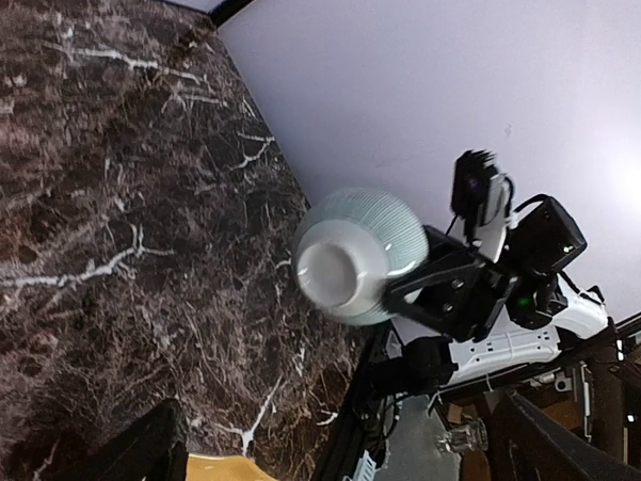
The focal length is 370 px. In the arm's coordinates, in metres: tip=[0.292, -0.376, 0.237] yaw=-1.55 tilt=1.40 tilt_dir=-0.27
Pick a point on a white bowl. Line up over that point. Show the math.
White bowl: pixel (358, 240)
Spot straight below the gripper: (57, 433)
Offset right in the image ≈ 0.064 m
Offset up in the image ≈ 0.136 m
Image right, in the arm's axes = (cos(yaw), sin(yaw)) = (cos(-1.55), sin(-1.55)) = (0.021, -1.000)
Image up, in the arm's axes = (-sin(yaw), cos(yaw)) = (1.000, 0.021)
Move = offset right · image right + offset up · image up = 0.064 · (0.021, -1.000) + 0.136 · (1.000, 0.021) = (0.137, -0.061) m
Target = tip + move = (0.292, -0.376) + (0.137, -0.061) = (0.429, -0.437) m
Distance to move = √(0.137² + (-0.061)²) = 0.150 m
Lined up before the move (within 0.02 m)? 0.150 ≥ 0.02, so no
